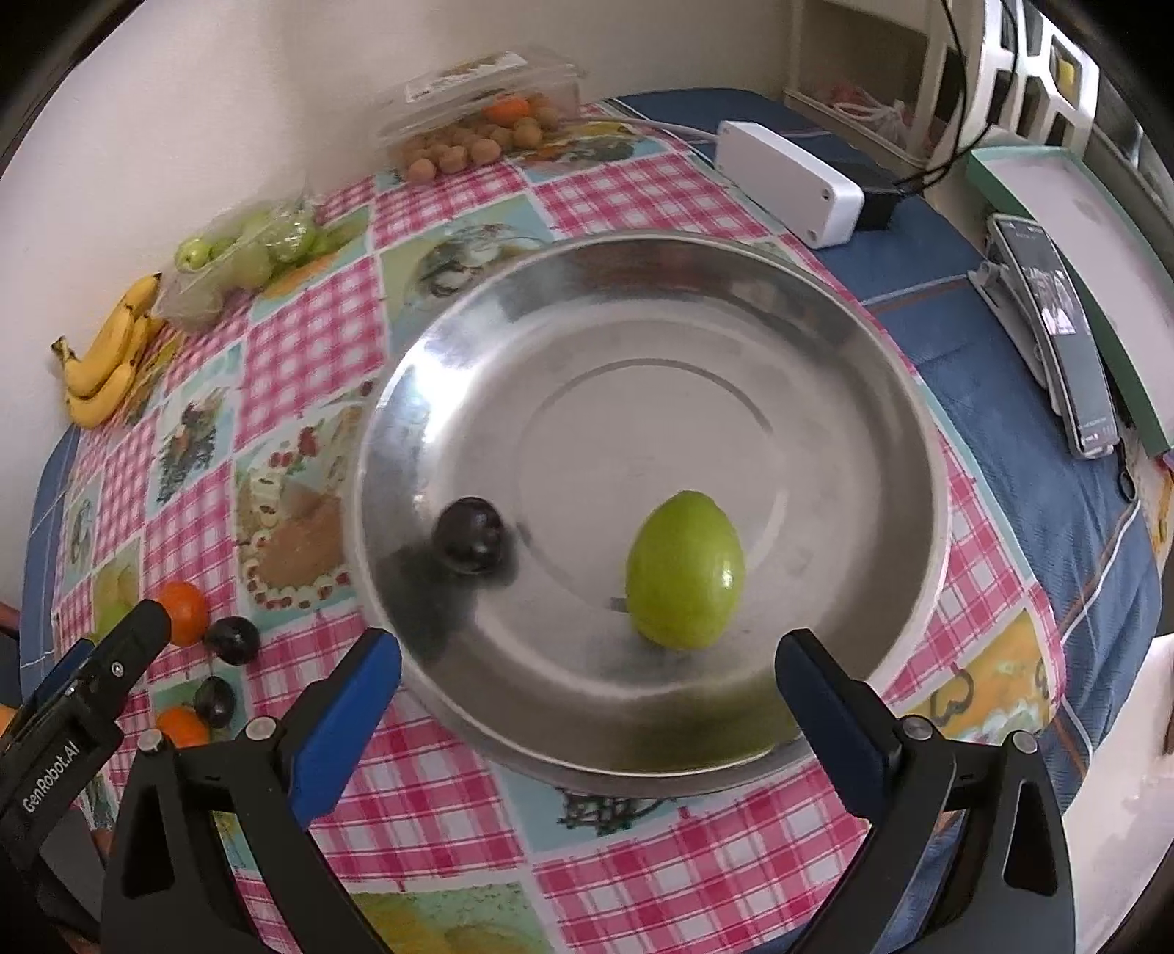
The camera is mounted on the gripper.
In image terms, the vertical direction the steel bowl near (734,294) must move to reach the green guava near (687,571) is down.
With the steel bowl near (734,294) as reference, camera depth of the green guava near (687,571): closer.
